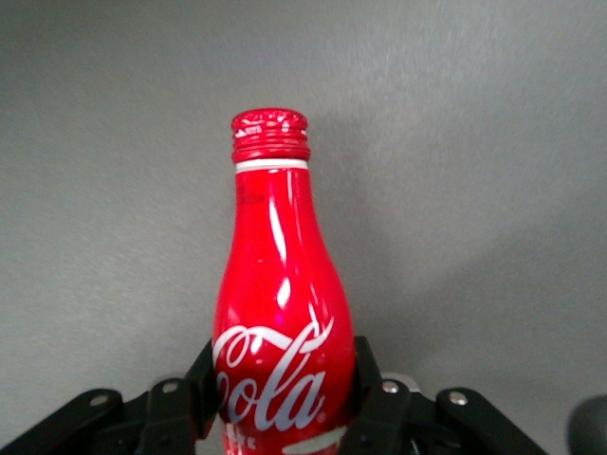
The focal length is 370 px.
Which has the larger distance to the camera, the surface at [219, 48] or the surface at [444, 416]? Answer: The surface at [219, 48] is the more distant one.
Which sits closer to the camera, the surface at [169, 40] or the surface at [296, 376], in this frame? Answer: It looks like the surface at [296, 376] is nearer.
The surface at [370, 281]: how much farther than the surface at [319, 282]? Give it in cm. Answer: By about 5.1 cm.
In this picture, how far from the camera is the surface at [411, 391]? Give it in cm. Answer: I'd estimate 10.7 cm.
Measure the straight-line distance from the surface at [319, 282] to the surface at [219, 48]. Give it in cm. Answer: About 12.3 cm.
